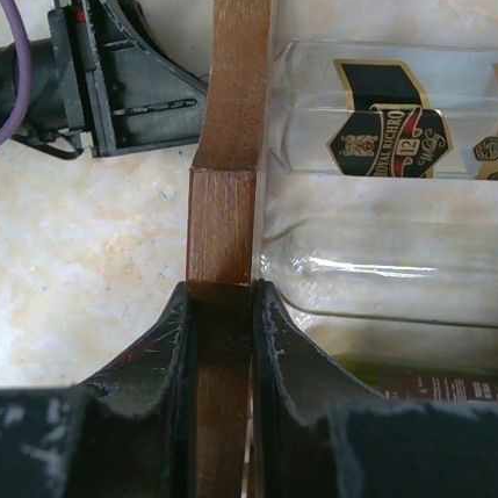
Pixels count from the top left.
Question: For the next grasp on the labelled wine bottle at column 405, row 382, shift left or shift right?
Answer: right

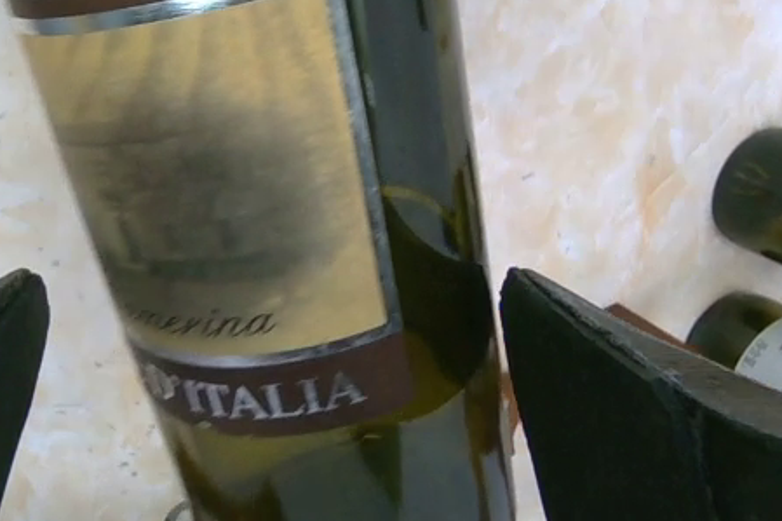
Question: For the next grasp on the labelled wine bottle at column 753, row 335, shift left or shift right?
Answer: right

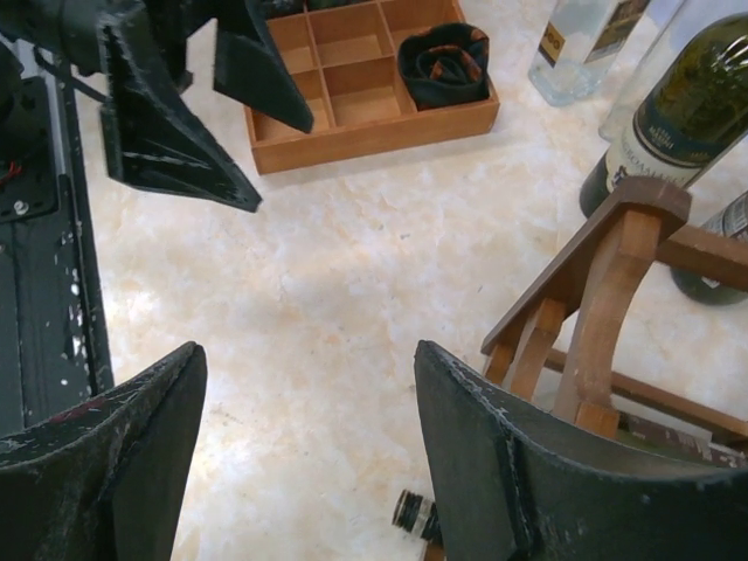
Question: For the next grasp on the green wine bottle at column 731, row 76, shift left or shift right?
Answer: right

